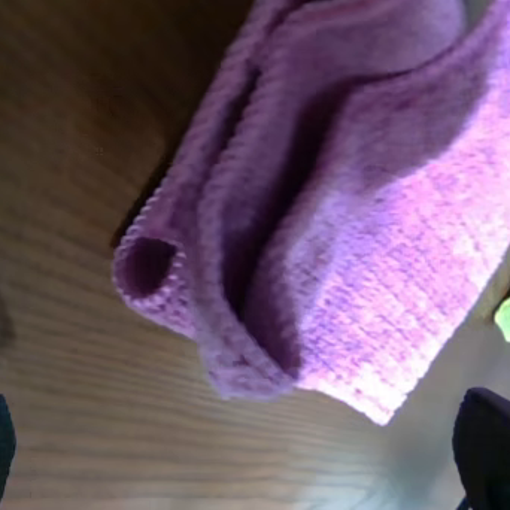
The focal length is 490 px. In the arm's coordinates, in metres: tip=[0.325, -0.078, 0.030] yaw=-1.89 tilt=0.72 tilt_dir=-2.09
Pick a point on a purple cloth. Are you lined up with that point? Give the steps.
Purple cloth: pixel (307, 205)
Where the gripper would land if lowered vertically: (108, 301)
Offset right in the picture ≈ 0.028 m
Offset up in the picture ≈ 0.034 m
Picture right, in the arm's axes = (cos(yaw), sin(yaw)) = (cos(-1.89), sin(-1.89)) = (-0.314, -0.949)
Picture up, in the arm's axes = (-sin(yaw), cos(yaw)) = (0.949, -0.314)
Move = offset right × picture right + offset up × picture up = 0.028 × (-0.314, -0.949) + 0.034 × (0.949, -0.314) = (0.023, -0.037) m
Target = tip + move = (0.325, -0.078) + (0.023, -0.037) = (0.348, -0.115) m
Length of the move = √(0.023² + (-0.037)²) = 0.044 m
Lined up (within 0.02 m)? 0.044 ≥ 0.02, so no
